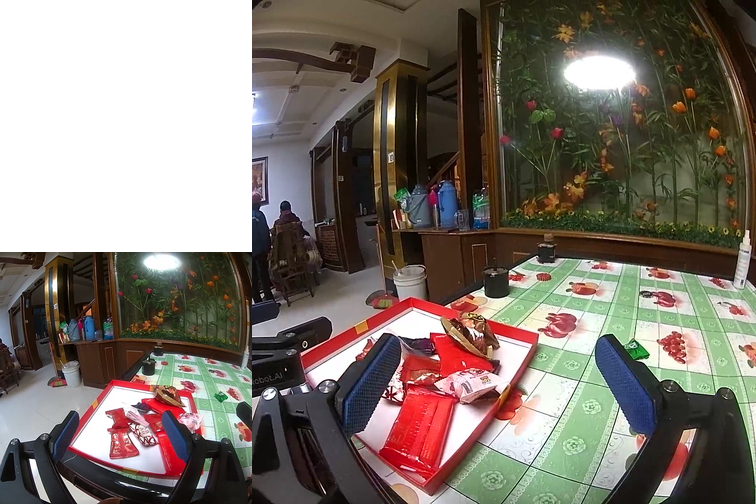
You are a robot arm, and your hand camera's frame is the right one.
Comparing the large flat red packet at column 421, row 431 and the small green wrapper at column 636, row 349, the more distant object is the small green wrapper.
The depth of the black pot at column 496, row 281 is 53 centimetres.
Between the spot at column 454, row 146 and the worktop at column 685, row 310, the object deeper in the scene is the spot at column 454, row 146.
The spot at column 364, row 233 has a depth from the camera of 396 centimetres.
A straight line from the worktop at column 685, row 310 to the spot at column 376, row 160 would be 267 centimetres long.
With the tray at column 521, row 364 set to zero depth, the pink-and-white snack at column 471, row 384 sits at -7 centimetres.
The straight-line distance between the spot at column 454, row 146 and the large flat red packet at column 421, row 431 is 508 centimetres.
